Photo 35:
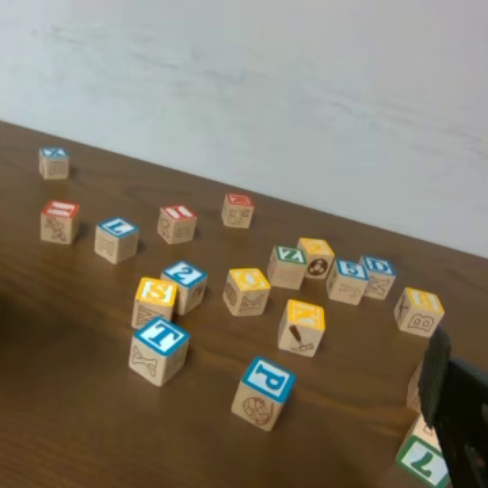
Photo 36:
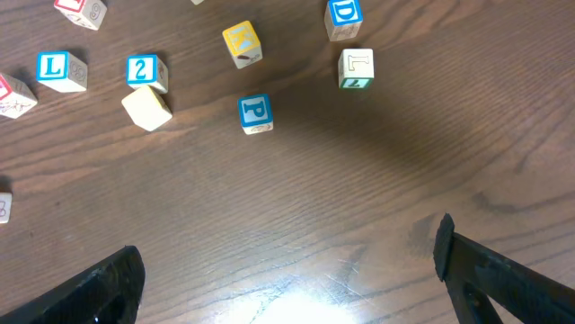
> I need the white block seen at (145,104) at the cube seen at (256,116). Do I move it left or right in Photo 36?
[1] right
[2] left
1
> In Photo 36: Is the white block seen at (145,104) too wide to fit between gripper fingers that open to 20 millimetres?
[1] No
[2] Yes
2
